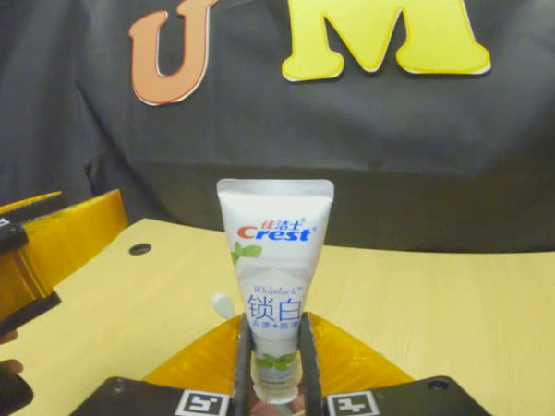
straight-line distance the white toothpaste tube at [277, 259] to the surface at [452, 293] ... 35.7 cm
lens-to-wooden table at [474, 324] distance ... 28.3 cm
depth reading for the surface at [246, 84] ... 53.5 cm
